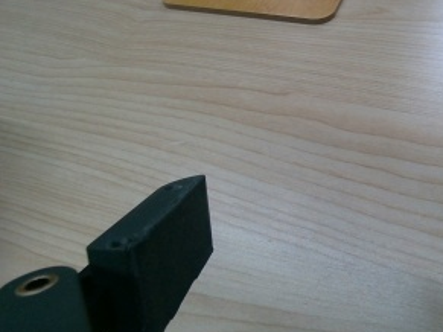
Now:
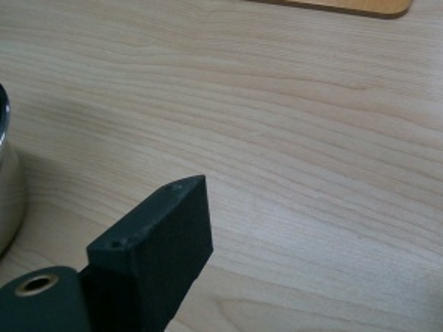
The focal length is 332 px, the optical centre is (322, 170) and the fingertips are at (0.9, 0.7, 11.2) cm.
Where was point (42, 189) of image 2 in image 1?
out of view
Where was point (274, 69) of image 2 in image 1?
[201, 78]
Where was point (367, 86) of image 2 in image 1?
[290, 91]
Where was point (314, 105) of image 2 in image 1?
[236, 113]
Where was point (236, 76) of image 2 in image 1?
[163, 87]
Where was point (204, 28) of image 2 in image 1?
[135, 38]
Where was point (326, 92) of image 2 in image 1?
[249, 98]
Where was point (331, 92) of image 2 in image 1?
[254, 98]
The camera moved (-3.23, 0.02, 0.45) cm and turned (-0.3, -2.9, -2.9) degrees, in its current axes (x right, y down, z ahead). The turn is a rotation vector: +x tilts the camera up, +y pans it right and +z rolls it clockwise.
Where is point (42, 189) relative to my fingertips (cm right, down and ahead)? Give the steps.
Same point in image 1: out of view, so can't triangulate
Depth by eye ≈ 16.7 cm
Right of the camera = (x - centre x) · depth / focal length = (42 - 322) · 16.7 / 332 = -14.1 cm
Down from the camera = (y - centre y) · depth / focal length = (189 - 170) · 16.7 / 332 = 1.0 cm
From the fingertips = (right, down, depth) - fingertips = (-14.1, 1.0, 16.7) - (0.9, 0.7, 11.2) = (-15.0, 0.3, 5.5) cm
Between the fingers? no
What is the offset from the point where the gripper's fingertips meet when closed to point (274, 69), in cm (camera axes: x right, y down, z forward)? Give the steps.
Same point in image 1: (201, 78)
Lens distortion: small
With the camera's turn undone = (201, 78) rotated by (0.3, 2.9, 2.9) degrees = (224, 72)
Disparity in x = 224 - 274 = -50 px
Pixels from centre = 224 - 322 = -98 px
Depth = (focal length · move right - pixels from centre · move ahead) / disparity = (332 · (-3.23) - (-98) · 0.45) / (-50) = (-1072.36 - (-44.1)) / (-50) = -1028.26 / (-50) = 20.6 cm
Right of the camera = (x - centre x) · depth / focal length = (274 - 322) · 20.6 / 332 = -3.0 cm
Down from the camera = (y - centre y) · depth / focal length = (69 - 170) · 20.6 / 332 = -6.3 cm
From the fingertips = (right, down, depth) - fingertips = (-3.0, -6.3, 20.6) - (0.9, 0.7, 11.2) = (-3.9, -7.0, 9.4) cm
Between the fingers? no
